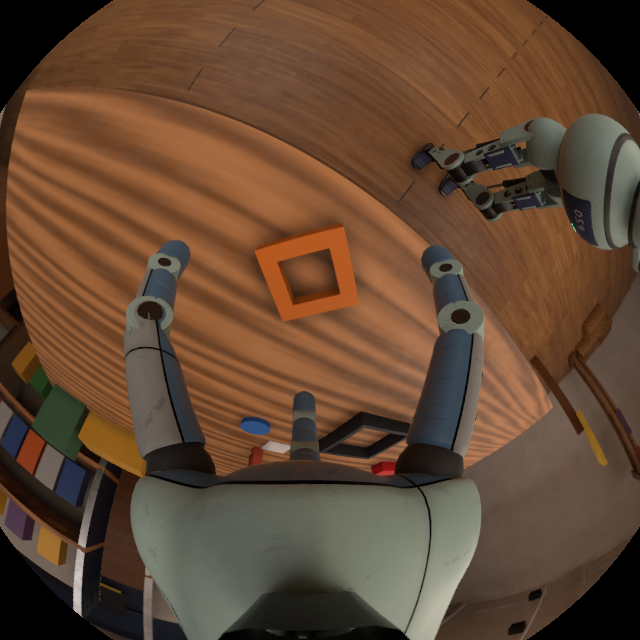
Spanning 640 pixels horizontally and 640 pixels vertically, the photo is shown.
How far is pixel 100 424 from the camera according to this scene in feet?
1.681

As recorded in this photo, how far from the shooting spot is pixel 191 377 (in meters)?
0.384

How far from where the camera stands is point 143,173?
17.8 cm

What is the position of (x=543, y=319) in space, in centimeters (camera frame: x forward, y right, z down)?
(149.6, 219.8, -0.5)

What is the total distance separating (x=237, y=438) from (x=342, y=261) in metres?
0.541

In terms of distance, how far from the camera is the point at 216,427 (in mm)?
501

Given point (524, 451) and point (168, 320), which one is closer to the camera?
point (168, 320)

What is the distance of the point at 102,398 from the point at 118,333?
1.297 ft

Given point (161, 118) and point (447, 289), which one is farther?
point (161, 118)

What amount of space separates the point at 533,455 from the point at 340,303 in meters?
5.050

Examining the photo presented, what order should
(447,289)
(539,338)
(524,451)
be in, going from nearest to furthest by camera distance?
(447,289)
(539,338)
(524,451)

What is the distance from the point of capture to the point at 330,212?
0.767 ft

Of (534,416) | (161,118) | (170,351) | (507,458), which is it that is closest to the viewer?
(170,351)

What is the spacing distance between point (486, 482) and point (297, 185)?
17.836 feet

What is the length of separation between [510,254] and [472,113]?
0.931 metres

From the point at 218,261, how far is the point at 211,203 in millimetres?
73

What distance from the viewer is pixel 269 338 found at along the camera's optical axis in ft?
1.096

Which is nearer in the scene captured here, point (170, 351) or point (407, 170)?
point (170, 351)

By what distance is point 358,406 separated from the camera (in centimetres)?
45.5

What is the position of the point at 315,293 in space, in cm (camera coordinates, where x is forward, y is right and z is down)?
(29.2, -0.6, -3.4)

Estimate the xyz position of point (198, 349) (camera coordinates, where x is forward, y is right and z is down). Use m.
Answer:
(0.342, -0.201, 0.049)

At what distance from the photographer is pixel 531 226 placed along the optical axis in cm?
99.4

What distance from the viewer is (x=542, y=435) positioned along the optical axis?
238.0 centimetres
